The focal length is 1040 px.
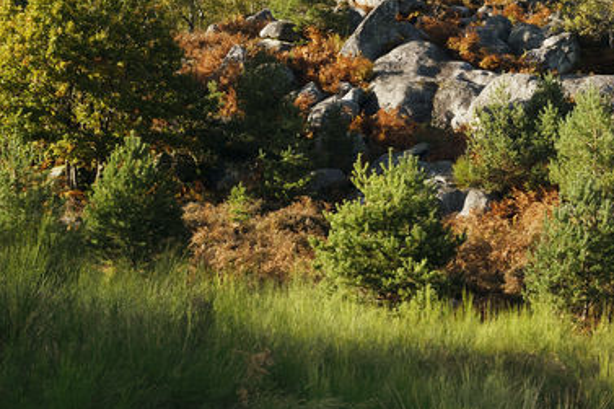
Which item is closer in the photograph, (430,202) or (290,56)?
(430,202)

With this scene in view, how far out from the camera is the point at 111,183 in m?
20.5

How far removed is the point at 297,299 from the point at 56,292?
5.32m

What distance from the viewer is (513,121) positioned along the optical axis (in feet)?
96.3

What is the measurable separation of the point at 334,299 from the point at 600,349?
3.72 m

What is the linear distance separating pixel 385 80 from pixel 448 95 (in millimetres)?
2543

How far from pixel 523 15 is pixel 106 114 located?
20.0 m

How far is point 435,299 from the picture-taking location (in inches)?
721

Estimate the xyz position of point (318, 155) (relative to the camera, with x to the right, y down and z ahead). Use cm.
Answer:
(35, -140, 3005)

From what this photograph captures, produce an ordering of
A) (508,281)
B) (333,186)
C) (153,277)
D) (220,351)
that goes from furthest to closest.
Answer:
1. (333,186)
2. (508,281)
3. (153,277)
4. (220,351)

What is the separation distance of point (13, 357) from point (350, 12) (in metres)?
37.4

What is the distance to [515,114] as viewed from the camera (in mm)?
29327

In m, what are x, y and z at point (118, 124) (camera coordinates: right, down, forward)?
(-5.24, -2.26, 30.26)

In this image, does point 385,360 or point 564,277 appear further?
point 564,277

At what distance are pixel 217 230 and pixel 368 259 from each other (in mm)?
7927

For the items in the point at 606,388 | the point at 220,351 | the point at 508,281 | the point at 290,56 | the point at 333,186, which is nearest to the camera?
the point at 220,351

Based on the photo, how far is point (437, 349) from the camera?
12907 mm

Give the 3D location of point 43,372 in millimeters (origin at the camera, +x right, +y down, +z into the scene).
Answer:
(-1605, 1029, 6775)

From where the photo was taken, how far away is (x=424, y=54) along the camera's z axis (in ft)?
122

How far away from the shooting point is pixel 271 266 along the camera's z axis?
76.4 ft

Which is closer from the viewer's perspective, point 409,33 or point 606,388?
point 606,388

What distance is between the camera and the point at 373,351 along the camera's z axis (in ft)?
36.2

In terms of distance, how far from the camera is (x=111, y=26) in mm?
30410
